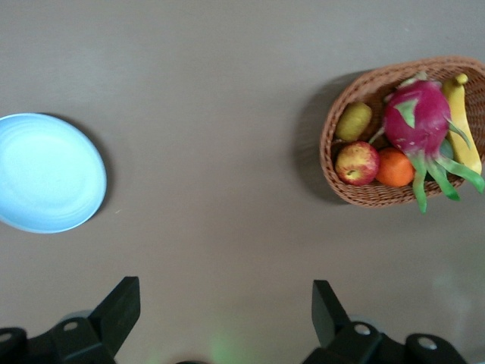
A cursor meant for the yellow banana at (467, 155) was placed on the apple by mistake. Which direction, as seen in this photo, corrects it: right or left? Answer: Right
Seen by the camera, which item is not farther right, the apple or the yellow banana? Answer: The apple
